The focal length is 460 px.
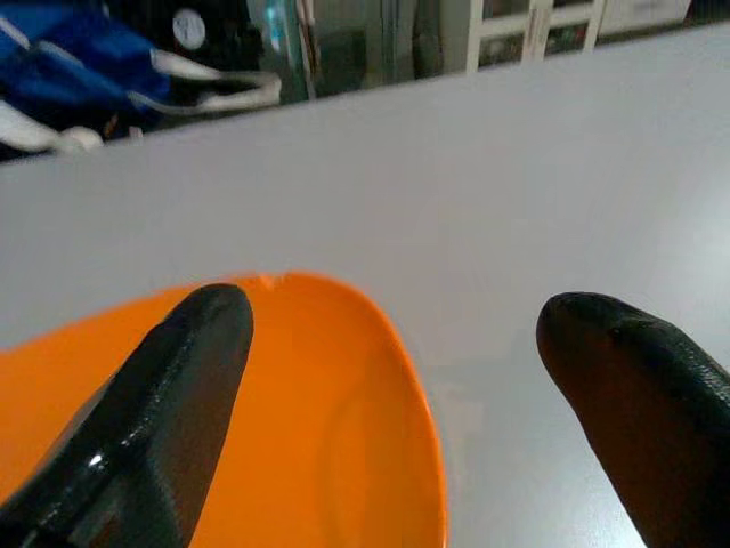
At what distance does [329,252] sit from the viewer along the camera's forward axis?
29.7cm

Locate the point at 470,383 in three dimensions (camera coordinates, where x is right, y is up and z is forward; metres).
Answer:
(0.046, -0.050, 0.205)

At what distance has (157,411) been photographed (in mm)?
61

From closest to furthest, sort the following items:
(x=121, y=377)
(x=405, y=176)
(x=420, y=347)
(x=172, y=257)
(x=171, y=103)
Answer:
(x=121, y=377), (x=420, y=347), (x=172, y=257), (x=405, y=176), (x=171, y=103)

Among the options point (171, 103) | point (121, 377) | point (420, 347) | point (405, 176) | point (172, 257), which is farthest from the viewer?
point (171, 103)

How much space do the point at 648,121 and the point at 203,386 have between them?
0.485 meters

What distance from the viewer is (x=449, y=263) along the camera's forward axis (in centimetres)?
28.1

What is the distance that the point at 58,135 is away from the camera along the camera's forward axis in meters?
0.530

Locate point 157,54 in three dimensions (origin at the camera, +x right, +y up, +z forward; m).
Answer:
(-0.288, 0.298, 0.627)

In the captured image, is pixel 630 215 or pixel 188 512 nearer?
pixel 188 512

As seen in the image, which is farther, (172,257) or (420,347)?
(172,257)

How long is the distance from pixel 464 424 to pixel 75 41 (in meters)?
0.631

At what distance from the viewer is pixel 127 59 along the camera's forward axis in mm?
597

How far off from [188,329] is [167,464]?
0.021 m

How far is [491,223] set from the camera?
315 millimetres

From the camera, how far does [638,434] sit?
0.072m

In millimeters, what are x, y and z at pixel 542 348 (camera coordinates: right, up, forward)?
(39, -18, 103)

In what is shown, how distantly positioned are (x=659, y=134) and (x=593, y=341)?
0.412 m

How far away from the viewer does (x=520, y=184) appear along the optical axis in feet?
1.163

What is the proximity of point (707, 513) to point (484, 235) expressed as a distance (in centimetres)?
25.0

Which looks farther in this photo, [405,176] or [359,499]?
[405,176]

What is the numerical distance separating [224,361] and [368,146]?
1.231 feet

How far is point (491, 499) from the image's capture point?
0.164 m
